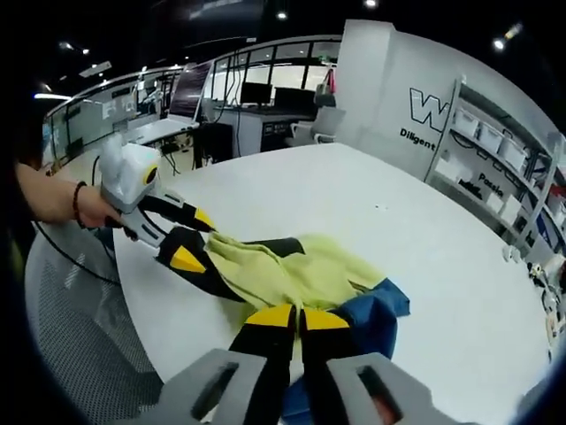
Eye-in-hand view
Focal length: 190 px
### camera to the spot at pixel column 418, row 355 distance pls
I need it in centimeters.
17.5

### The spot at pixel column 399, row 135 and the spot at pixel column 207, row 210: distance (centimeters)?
263.5

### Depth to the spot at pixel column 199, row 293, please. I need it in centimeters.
22.4

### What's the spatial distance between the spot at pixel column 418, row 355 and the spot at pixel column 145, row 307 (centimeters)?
40.1

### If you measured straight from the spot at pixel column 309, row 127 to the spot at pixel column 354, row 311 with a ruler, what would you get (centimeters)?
239.4

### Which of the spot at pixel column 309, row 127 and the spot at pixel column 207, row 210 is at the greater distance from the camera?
spot at pixel column 309, row 127

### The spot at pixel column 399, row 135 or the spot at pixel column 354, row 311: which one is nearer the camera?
spot at pixel column 354, row 311

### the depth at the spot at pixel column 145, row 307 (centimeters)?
17.9

